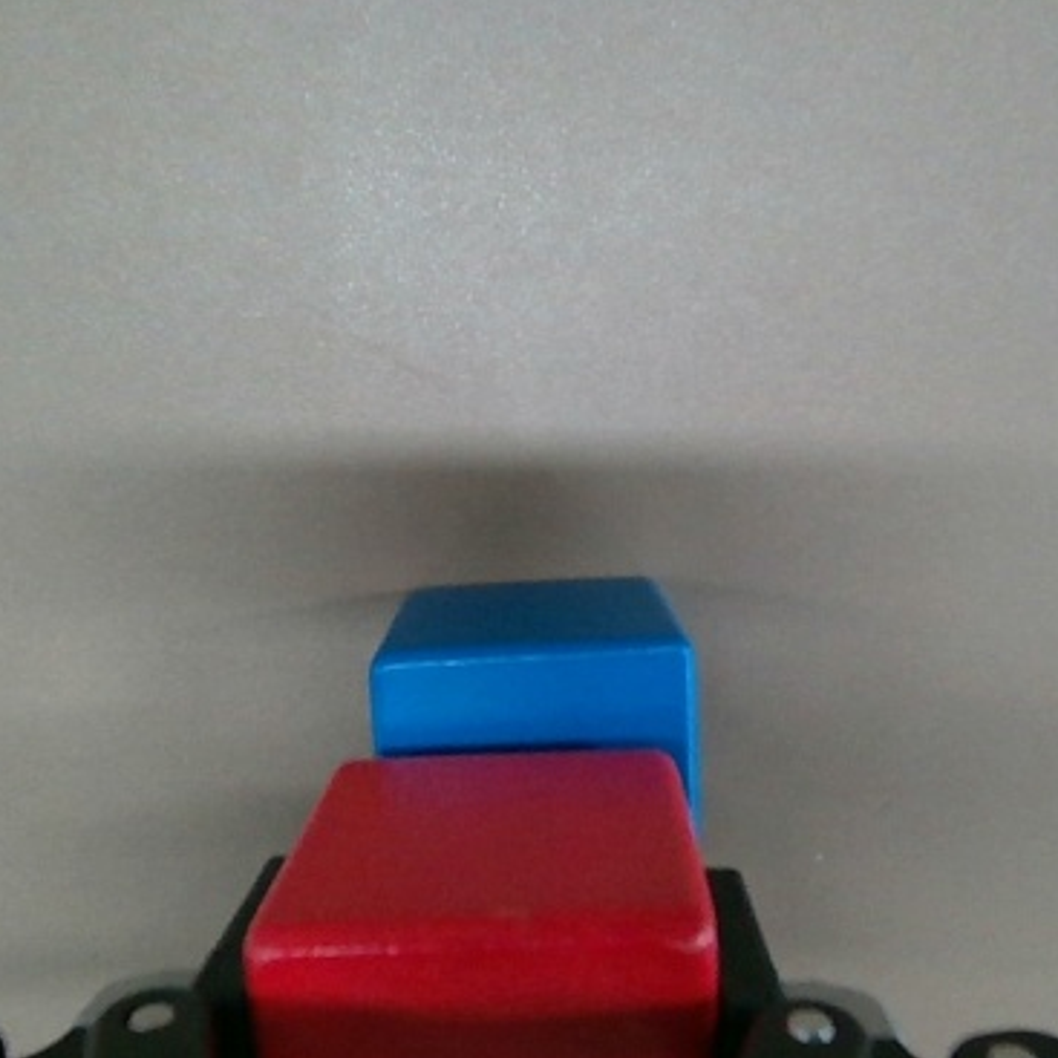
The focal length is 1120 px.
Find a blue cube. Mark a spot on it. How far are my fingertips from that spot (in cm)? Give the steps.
Where the fingertips would meet: at (513, 924), depth ≈ 16.4 cm
Blue cube: at (529, 664), depth ≈ 17.2 cm
Ahead = object depth − fingertip depth = 17.2 − 16.4 = 0.8 cm
Right of the fingertips ≈ 0.2 cm
Down from the fingertips ≈ -3.7 cm
Straight-line distance = √(ahead² + right² + down²) = √(0.8² + 0.2² + (-3.7)²) = 3.8 cm
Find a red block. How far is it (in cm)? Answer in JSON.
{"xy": [482, 961], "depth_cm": 11.8}
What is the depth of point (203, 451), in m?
0.21
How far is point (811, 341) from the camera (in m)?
0.21
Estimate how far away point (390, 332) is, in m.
0.21
